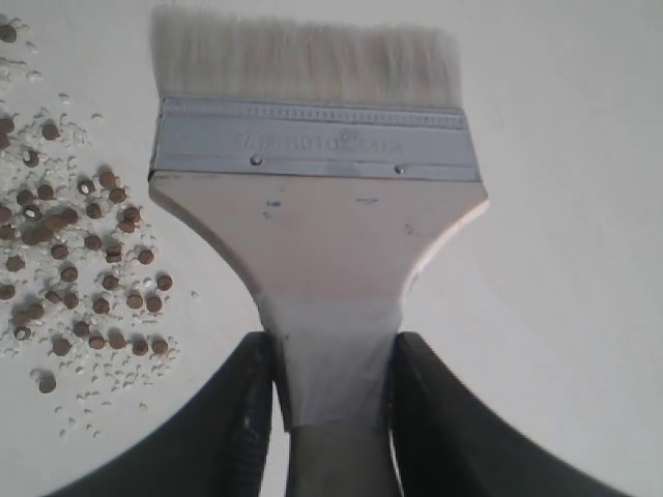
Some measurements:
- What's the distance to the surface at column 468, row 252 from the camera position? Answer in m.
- approx. 0.298 meters
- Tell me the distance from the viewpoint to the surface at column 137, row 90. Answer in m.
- approx. 0.260 meters
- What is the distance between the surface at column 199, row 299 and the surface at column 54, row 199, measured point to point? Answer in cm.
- approx. 8.8 centimeters
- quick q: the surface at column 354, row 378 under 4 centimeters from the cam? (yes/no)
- no
